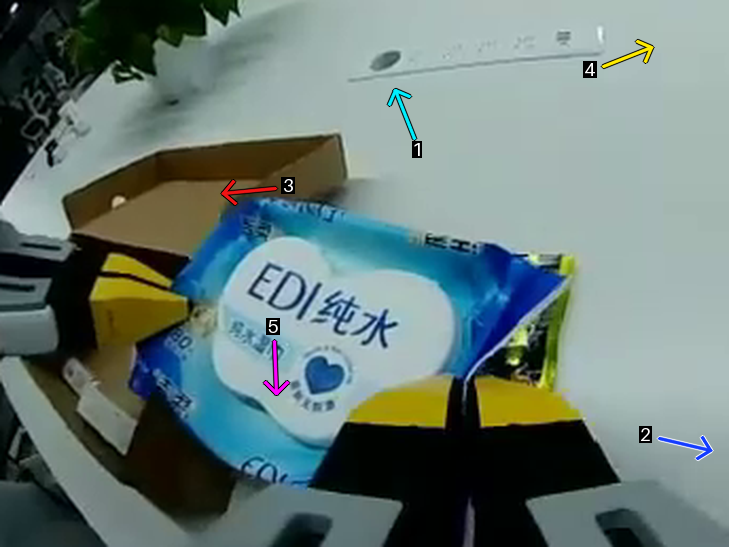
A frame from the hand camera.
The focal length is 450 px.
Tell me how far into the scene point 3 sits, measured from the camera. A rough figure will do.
42 centimetres
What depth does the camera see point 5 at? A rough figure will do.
16 centimetres
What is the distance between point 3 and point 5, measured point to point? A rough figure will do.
31 centimetres
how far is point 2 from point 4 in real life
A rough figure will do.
35 centimetres
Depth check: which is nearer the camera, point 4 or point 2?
Point 2
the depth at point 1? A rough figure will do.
44 centimetres
